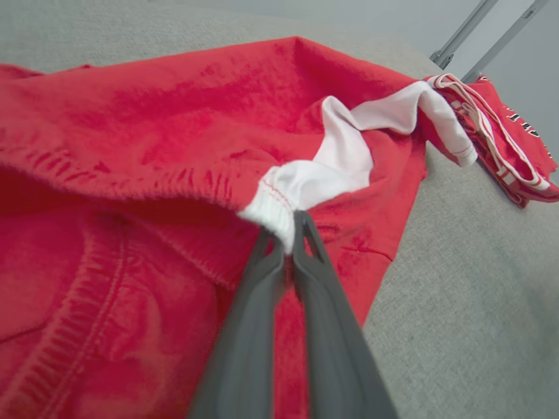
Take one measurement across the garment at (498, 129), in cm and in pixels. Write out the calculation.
Actual size ≈ 14.1 cm
Endpoints: (467, 84), (547, 202)
Apparent size = sqrt((547 - 467)^2 + (202 - 84)^2) = 143 px
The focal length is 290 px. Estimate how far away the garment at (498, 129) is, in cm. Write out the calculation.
Distance = focal length * actual size / apparent size = 290 * 14.1 / 143 = 28.6 cm
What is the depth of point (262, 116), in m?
0.18
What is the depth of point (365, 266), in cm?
15.4
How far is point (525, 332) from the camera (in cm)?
19.4
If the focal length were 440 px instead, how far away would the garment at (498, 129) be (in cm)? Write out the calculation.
Distance = focal length * actual size / apparent size = 440 * 14.1 / 143 = 43.4 cm
